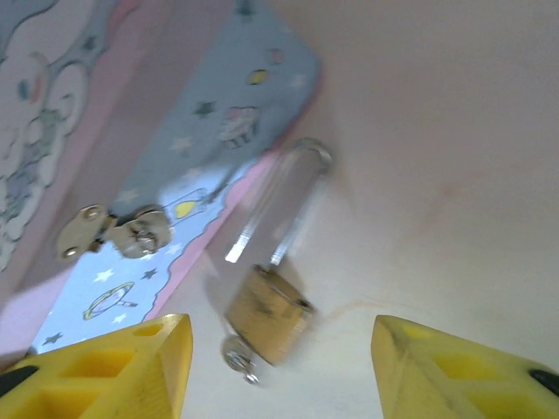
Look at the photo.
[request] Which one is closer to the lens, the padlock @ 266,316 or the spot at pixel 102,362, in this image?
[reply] The spot at pixel 102,362.
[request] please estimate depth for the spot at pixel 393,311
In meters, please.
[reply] 0.118 m.
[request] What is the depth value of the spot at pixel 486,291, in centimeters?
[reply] 10.3 cm.
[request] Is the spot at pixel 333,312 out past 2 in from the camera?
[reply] Yes.
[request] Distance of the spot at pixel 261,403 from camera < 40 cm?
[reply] Yes.
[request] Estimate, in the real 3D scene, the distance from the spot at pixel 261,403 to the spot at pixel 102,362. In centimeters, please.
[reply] 9.1 cm.
